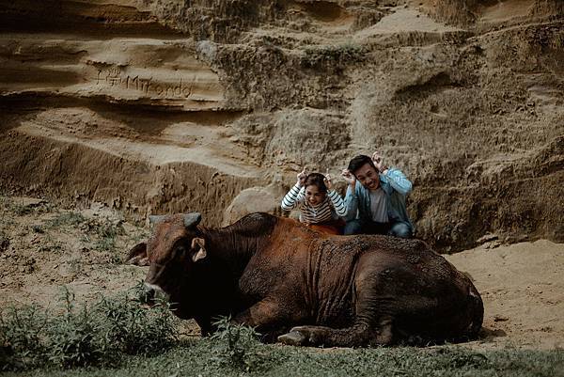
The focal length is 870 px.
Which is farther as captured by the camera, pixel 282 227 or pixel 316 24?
pixel 316 24

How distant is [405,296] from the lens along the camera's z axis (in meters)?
8.51

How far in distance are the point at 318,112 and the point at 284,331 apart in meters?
4.34

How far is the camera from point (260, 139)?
11961mm

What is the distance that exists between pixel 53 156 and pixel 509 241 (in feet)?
20.8

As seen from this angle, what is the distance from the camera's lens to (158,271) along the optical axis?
850 centimetres

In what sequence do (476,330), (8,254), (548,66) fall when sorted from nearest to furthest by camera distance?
1. (476,330)
2. (8,254)
3. (548,66)

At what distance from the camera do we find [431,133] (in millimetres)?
12086

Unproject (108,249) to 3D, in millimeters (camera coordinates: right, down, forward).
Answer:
(-2196, 774, 10969)

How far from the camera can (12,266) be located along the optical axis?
1038cm

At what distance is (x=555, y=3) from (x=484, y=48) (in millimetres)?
1245

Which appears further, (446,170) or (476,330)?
(446,170)

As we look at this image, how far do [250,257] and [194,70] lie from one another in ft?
13.1

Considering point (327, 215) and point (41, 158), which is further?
point (41, 158)

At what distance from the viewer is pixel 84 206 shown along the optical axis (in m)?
11.9

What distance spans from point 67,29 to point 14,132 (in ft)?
5.43

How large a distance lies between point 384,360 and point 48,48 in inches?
293

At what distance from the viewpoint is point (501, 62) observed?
1254 cm

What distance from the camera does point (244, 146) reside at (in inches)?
473

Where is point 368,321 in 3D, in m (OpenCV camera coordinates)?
(0.85, 1.30, 8.47)

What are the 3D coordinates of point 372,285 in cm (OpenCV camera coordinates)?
(90, 96, 858)

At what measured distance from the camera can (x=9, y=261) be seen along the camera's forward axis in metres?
10.5

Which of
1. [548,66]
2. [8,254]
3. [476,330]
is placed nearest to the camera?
[476,330]
